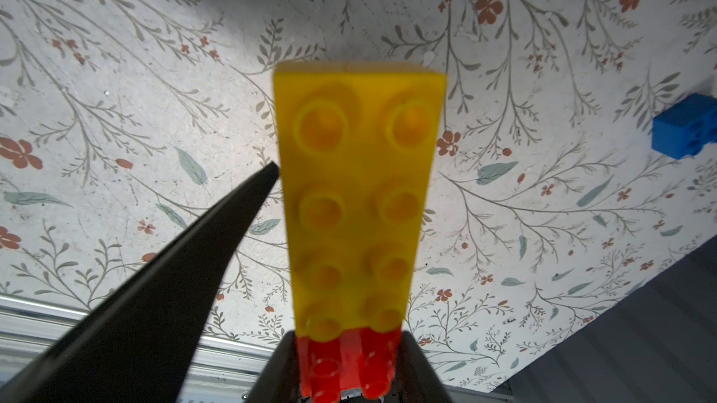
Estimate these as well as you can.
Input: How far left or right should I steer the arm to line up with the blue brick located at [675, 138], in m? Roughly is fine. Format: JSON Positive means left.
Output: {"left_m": -0.24}
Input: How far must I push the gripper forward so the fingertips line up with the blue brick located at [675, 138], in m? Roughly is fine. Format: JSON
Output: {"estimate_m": 0.14}
